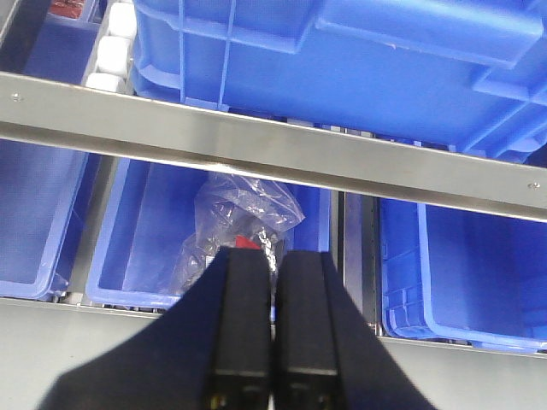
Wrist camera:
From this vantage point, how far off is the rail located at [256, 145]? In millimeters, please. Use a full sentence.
From the viewpoint of this photo, the rail located at [256, 145] is 298 mm away.
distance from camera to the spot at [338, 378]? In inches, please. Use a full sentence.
The distance between the lens and the spot at [338, 378] is 2.8 in.
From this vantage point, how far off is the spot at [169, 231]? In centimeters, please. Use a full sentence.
From where the picture was taken, the spot at [169, 231] is about 79.2 cm away.
